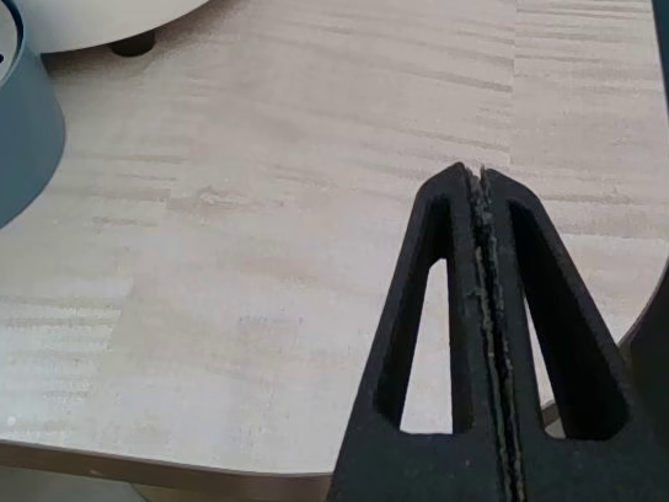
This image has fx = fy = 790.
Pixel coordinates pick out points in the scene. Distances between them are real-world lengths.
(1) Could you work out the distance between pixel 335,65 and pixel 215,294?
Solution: 133 mm
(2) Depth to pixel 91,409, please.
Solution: 256 mm
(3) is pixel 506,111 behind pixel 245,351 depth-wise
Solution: Yes
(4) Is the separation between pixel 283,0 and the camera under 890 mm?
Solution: Yes
